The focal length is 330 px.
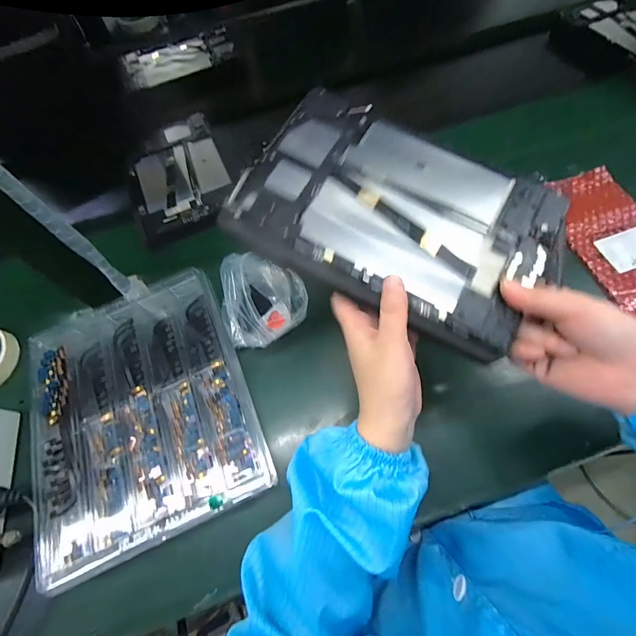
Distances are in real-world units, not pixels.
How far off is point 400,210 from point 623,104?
615 mm

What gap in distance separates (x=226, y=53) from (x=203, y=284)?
1.762 feet

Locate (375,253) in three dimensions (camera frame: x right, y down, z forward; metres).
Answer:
(0.045, -0.050, 0.257)

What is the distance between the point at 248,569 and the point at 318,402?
0.189 metres

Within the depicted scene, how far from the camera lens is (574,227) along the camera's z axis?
1.442 feet

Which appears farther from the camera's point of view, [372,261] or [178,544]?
[178,544]

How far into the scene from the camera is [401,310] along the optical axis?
0.749 ft

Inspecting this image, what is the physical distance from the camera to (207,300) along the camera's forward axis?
415 mm

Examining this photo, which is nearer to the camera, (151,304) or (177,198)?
(151,304)

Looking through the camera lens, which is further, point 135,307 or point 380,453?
point 135,307

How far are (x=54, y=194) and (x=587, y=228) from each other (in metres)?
1.001

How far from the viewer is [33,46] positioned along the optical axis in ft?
2.133

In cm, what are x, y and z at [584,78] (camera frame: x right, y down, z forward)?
(50.1, -45.0, 62.2)

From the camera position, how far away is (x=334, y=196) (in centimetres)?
27.3

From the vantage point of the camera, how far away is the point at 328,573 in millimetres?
233

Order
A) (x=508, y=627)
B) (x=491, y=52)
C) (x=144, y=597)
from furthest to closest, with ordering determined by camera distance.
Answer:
1. (x=491, y=52)
2. (x=144, y=597)
3. (x=508, y=627)

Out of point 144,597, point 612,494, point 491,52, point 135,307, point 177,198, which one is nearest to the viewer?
point 144,597

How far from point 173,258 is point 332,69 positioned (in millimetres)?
832

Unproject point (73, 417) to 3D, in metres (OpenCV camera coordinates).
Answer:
(-0.264, 0.108, 0.356)

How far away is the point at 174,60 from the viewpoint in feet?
2.190

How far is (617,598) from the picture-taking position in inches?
8.33

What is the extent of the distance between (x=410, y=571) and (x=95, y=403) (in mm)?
378

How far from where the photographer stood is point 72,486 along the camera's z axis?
0.327 meters
